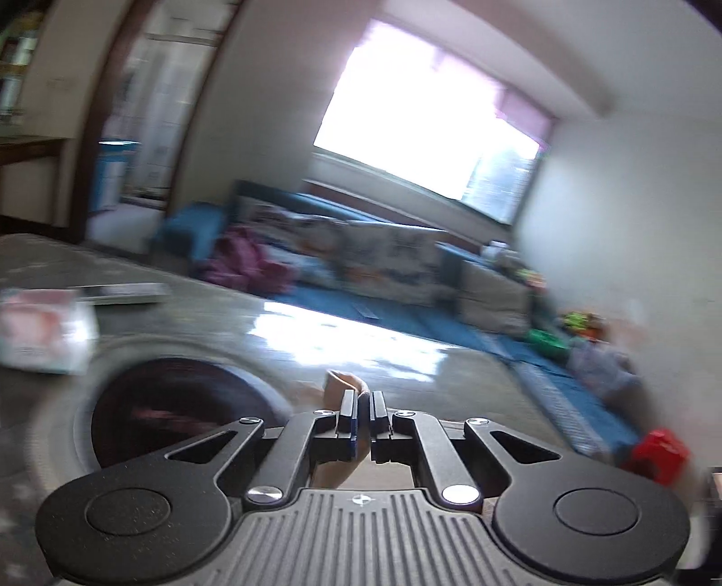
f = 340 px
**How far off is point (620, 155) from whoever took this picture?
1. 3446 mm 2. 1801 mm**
2

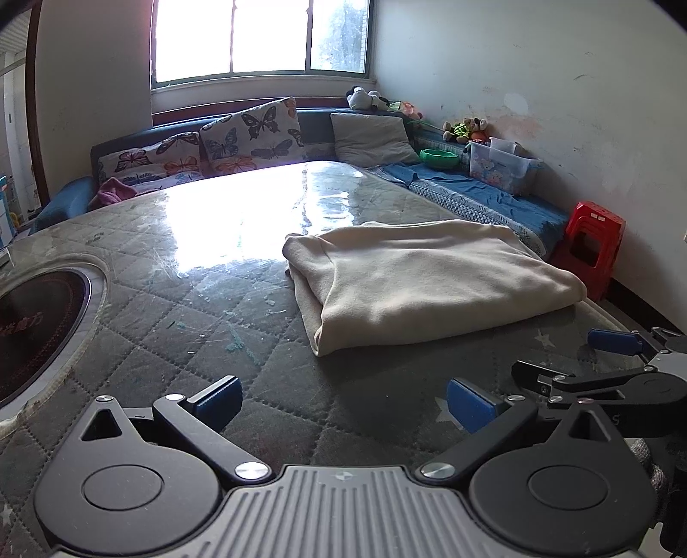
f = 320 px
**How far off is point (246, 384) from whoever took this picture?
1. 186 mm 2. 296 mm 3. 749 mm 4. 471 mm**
1

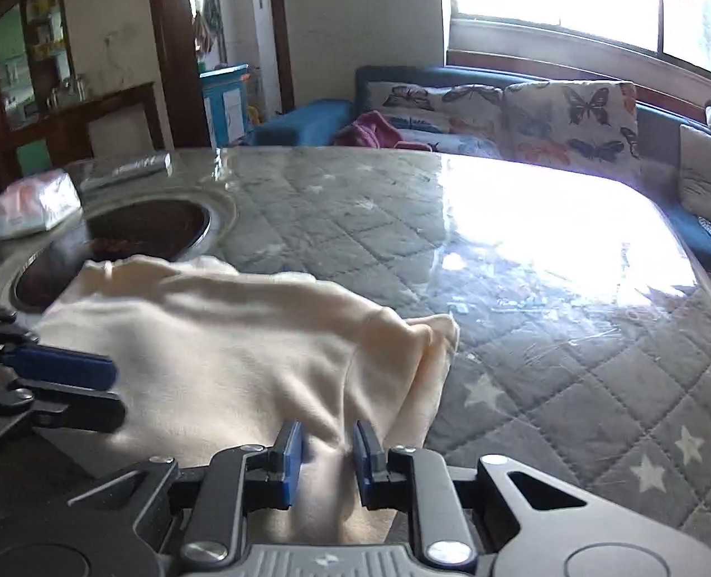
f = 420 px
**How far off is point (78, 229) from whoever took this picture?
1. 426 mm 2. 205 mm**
1

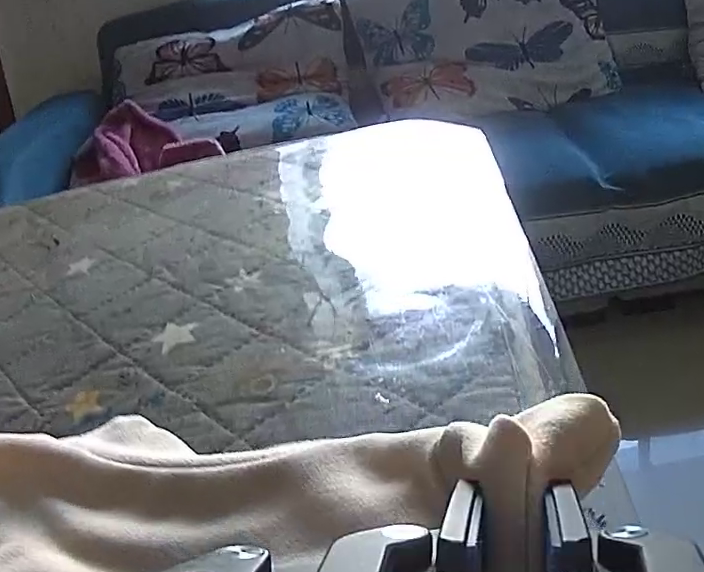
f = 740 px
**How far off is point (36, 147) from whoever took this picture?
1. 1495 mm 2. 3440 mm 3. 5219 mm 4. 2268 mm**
1

